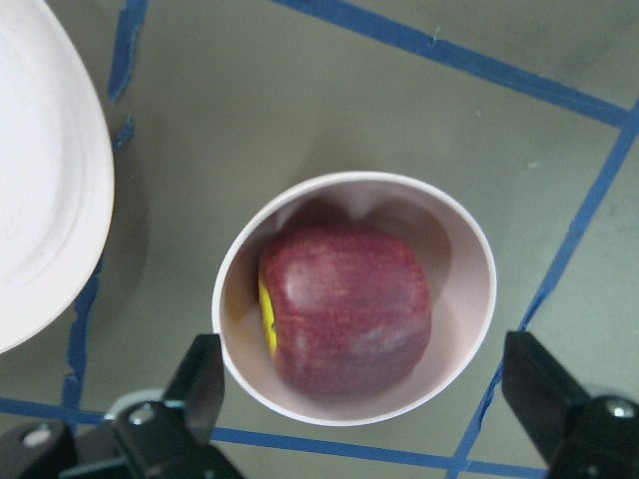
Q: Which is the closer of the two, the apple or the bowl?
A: The apple
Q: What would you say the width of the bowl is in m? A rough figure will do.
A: ~0.12 m
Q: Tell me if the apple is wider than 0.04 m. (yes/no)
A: Yes
